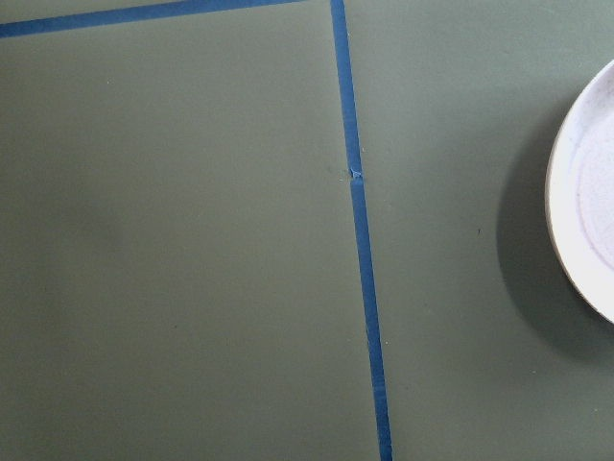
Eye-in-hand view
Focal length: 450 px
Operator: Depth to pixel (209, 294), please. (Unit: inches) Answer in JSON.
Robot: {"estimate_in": 13.3}
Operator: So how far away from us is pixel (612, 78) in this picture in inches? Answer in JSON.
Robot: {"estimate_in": 12.5}
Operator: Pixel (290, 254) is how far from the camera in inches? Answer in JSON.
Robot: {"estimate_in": 13.2}
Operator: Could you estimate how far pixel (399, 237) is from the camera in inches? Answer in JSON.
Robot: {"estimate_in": 13.3}
